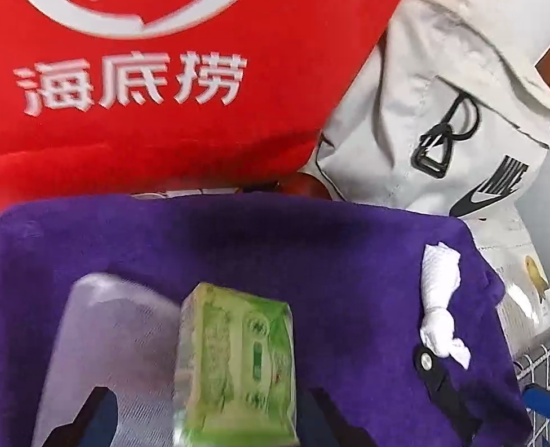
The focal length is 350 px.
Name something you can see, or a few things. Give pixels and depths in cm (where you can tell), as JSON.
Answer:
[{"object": "knotted white cloth", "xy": [442, 297], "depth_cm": 23.2}, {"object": "white mesh pouch", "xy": [114, 364]}, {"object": "green tissue pack", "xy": [239, 370], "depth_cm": 13.4}, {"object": "red paper bag", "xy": [125, 43], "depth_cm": 11.4}, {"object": "white Nike bag", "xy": [458, 105], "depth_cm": 20.4}, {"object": "purple towel", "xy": [329, 280], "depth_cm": 21.6}]

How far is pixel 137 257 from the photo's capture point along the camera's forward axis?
165mm

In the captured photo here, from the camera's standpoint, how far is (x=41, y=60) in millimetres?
102

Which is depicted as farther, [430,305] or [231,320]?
[430,305]

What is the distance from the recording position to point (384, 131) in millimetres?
216

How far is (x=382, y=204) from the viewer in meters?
0.250

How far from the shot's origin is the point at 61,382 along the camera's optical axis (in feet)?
0.376

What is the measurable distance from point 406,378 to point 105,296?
19.2 centimetres

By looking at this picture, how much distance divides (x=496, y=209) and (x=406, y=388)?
25.6 centimetres

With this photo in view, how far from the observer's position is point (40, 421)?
100 millimetres

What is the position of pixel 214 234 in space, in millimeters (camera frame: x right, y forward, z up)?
(-32, 182, -6)

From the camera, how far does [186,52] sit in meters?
0.128

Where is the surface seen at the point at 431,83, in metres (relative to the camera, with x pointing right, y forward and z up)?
(0.103, 0.198, 0.095)

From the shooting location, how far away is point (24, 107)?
0.382 ft

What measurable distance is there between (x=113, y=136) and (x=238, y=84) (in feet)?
0.208

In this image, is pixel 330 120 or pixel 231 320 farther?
pixel 330 120
